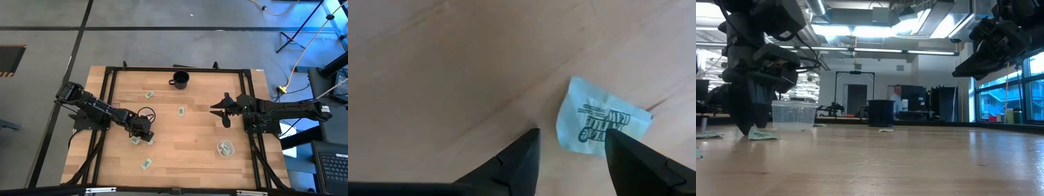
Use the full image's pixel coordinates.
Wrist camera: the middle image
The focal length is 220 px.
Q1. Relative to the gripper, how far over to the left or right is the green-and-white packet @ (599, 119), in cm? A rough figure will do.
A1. 2 centimeters right.

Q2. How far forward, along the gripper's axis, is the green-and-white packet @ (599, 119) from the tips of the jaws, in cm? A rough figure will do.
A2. 1 centimeter.

